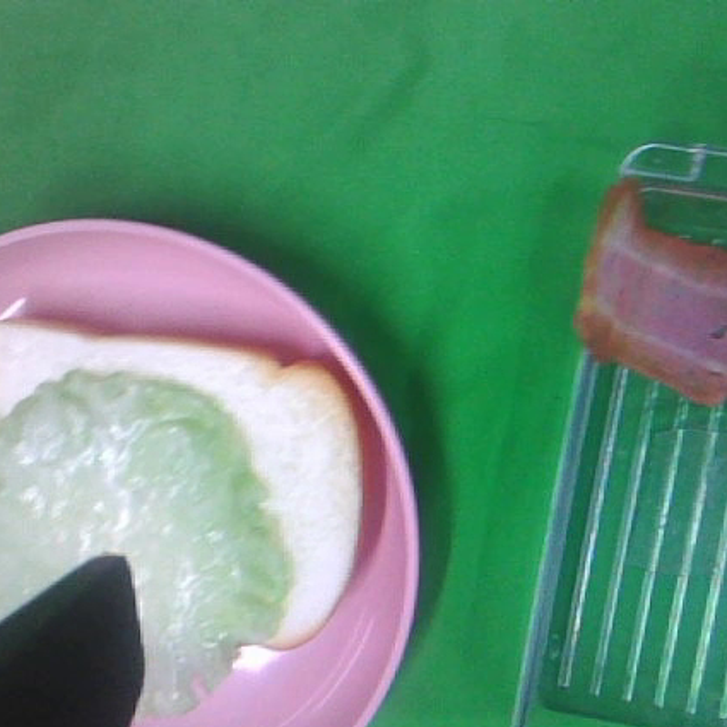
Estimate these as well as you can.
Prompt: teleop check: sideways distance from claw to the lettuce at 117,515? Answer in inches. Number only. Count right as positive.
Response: -4.0

